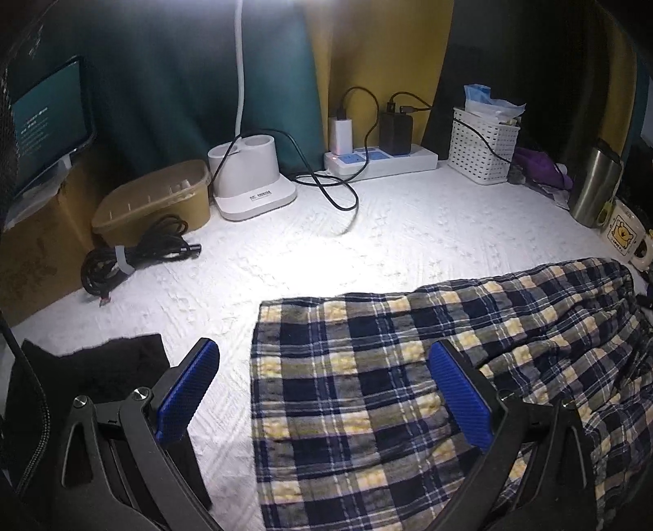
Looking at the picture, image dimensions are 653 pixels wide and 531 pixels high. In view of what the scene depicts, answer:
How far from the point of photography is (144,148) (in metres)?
0.265

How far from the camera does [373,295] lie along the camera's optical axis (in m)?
0.198

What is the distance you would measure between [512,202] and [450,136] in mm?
162

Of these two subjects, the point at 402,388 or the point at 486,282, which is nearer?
the point at 402,388

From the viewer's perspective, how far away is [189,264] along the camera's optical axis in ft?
0.771

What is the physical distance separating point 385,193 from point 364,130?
12.6 cm

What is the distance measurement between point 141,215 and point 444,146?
1.606 ft

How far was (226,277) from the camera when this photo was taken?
8.79 inches

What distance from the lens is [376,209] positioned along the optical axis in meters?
0.298

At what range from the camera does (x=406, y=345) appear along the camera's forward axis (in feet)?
0.539

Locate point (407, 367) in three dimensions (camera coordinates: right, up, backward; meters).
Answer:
(0.056, -0.066, -0.154)

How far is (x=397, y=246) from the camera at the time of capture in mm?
249

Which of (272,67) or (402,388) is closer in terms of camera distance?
(402,388)

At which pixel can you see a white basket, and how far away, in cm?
[484,151], 31.3 cm

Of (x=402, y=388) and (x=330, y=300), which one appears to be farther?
(x=330, y=300)

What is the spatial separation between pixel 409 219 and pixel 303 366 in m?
0.212

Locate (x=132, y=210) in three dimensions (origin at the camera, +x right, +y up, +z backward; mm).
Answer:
(-216, 66, -214)

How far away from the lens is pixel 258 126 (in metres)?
0.290

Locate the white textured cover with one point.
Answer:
(388, 241)

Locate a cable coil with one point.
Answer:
(131, 262)
